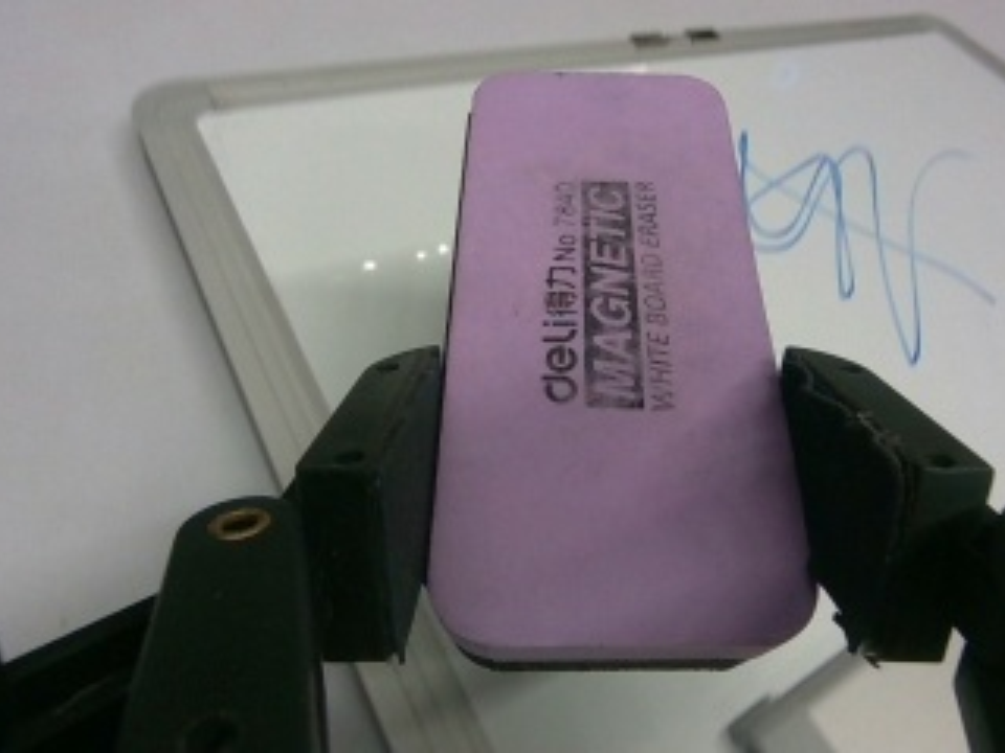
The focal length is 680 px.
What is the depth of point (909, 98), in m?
0.348
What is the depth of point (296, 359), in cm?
17.5
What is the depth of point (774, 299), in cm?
23.3
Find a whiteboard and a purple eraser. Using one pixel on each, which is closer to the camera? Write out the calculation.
Whiteboard: at (984, 255), depth ≈ 27.9 cm
Purple eraser: at (617, 531), depth ≈ 8.5 cm
Depths: 8.5 < 27.9
Answer: purple eraser
